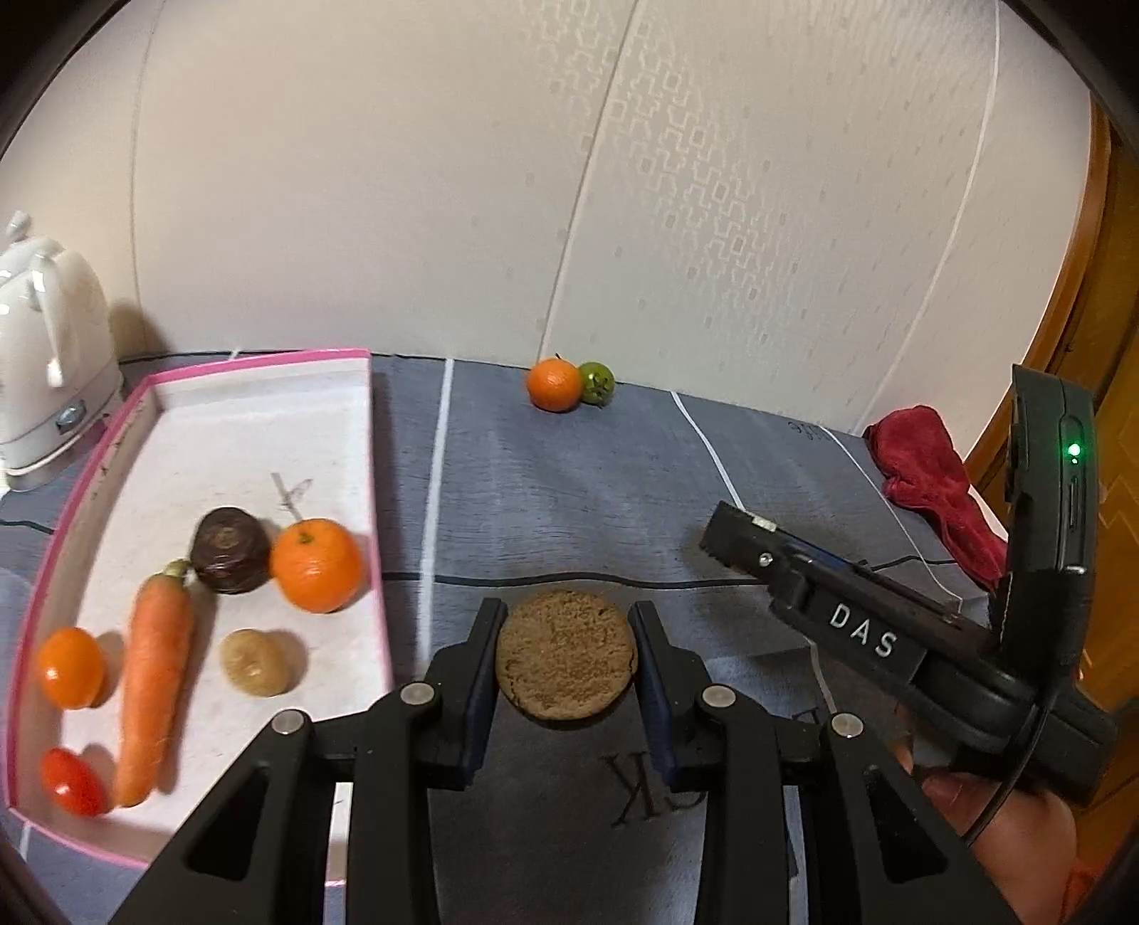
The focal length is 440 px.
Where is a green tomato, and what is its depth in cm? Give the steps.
Position in the image: (599, 380)
Edges: (596, 362), (599, 406)
Span in the image = sqrt((599 - 596)**2 + (406 - 362)**2) = 44 px
Real span ~ 3.3 cm
Depth = focal length * real span / span in the image = 440 * 3.3 / 44 = 33.0 cm
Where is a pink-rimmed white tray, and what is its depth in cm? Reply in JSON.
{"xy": [199, 438], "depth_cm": 20.8}
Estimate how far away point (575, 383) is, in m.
0.297
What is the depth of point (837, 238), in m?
0.281
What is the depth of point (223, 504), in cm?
18.1
